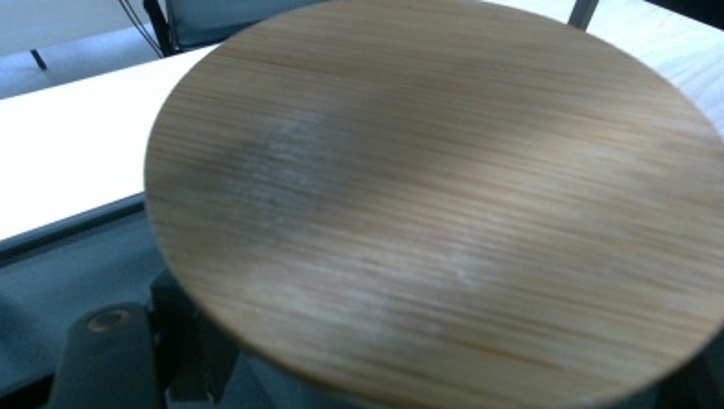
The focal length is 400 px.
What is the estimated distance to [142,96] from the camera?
0.289m

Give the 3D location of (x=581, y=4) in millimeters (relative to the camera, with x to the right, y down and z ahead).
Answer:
(146, -134, 269)

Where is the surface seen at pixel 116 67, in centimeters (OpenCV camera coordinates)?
(-98.1, -55.0, 156.9)

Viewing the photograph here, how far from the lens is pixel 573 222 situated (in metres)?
0.038

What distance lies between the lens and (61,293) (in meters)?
0.170

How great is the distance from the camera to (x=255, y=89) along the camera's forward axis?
49mm

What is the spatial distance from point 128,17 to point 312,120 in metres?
1.468

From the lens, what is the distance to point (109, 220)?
7.65 inches

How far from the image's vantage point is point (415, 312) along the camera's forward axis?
3.3 cm

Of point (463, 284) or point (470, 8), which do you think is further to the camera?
point (470, 8)

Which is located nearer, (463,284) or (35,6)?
(463,284)

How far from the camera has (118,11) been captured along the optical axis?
3.894ft

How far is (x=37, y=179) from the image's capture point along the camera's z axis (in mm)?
232

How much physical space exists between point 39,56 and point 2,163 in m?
1.840

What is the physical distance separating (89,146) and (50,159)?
0.023 metres

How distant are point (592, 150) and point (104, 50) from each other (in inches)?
81.10

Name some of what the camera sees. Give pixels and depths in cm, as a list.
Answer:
- lid (441, 198): 3.9 cm

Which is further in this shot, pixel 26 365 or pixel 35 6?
pixel 35 6
